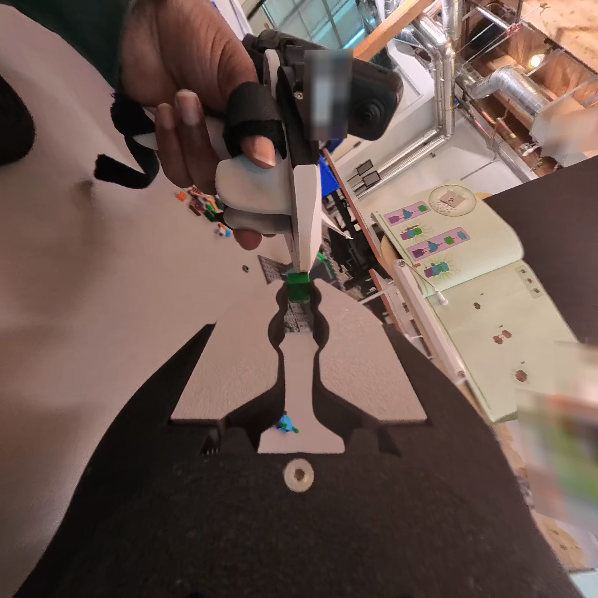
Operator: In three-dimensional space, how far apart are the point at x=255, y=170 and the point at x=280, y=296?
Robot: ~0.08 m
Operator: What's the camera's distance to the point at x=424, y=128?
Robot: ~4.79 m
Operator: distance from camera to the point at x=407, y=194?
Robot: ~4.81 m
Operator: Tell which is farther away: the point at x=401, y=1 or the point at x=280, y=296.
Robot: The point at x=401, y=1
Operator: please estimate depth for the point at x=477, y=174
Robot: ~4.22 m
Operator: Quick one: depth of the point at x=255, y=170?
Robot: ~0.14 m
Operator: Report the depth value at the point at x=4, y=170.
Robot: ~0.16 m
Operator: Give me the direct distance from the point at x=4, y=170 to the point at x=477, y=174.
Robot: ~5.54 m
